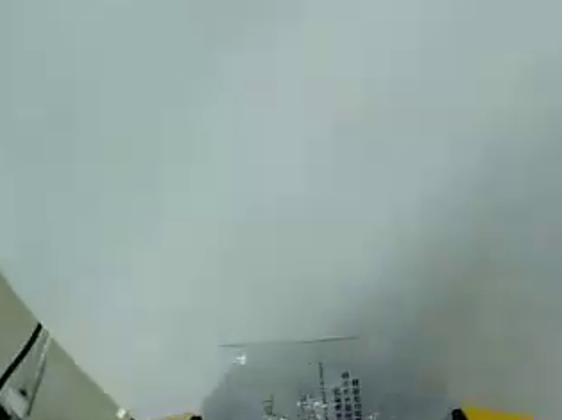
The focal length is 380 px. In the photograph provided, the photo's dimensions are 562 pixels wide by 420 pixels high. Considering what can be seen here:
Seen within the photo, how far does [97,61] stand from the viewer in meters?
0.140

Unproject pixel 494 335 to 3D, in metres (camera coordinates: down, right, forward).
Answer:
(0.043, 0.074, 0.112)

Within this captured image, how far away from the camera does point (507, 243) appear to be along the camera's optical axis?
113 millimetres

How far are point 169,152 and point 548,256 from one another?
0.142 metres

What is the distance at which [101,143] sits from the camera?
0.136m

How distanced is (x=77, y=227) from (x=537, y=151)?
177mm

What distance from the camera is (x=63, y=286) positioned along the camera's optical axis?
13.6 centimetres

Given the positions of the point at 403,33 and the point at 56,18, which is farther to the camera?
the point at 56,18

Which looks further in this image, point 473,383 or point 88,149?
point 88,149

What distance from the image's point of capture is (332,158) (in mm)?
123

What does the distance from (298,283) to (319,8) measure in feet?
0.330

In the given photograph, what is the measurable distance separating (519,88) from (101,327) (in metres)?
0.184

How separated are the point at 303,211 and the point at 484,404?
9.7cm

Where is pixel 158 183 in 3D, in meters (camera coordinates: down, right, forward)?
(-0.010, -0.044, 0.131)

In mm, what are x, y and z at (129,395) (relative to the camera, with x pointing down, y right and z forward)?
(72, -62, 129)

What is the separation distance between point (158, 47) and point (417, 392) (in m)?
0.162

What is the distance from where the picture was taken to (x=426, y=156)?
0.390ft

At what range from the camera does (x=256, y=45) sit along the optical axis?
0.129 metres

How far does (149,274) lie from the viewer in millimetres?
130

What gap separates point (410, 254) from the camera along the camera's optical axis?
118 mm
